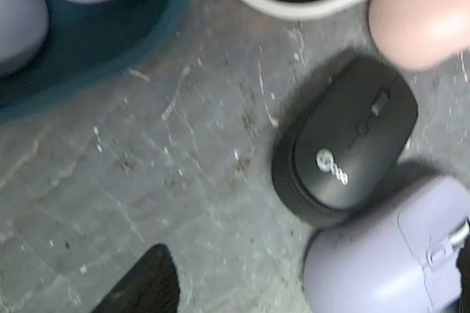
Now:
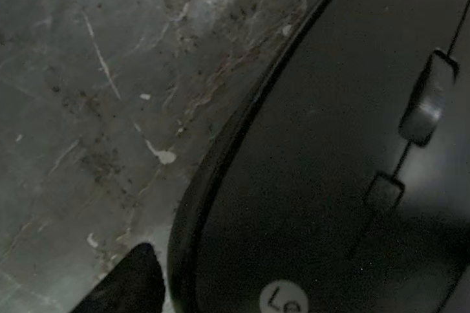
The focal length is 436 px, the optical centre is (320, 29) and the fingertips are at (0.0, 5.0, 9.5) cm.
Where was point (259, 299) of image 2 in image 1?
[317, 157]
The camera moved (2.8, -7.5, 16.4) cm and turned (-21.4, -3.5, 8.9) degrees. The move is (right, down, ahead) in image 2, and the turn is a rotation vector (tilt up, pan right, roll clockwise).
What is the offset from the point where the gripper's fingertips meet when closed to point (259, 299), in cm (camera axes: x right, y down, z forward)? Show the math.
Match in image 1: (317, 157)
Lens distortion: small
With the camera's turn undone = (317, 157) rotated by (21.4, 3.5, -8.9) degrees = (350, -12)
Shift in y = -12 - 299 = -311 px
Pixels from centre = -12 - 29 = -41 px
Depth = (focal length * move down - pixels from centre * move ahead) / shift = (436 * (-7.5) - (-41) * 16.4) / (-311) = (-3270 - (-672.4)) / (-311) = -2597.6 / (-311) = 8.4 cm
Right of the camera ≈ -1.2 cm
Down from the camera ≈ 4.9 cm
Offset = (right, down, depth) - fingertips = (-1.2, 4.9, 8.4) - (0.0, 5.0, 9.5) = (-1.2, -0.1, -1.1) cm
Between the fingers? yes
